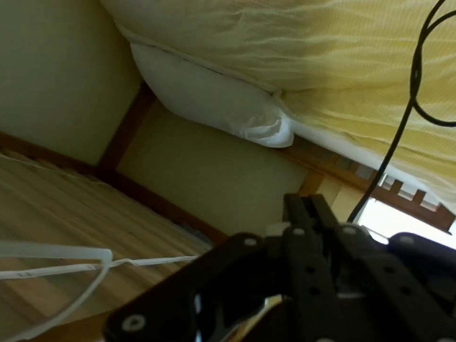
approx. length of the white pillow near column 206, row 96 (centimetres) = 63
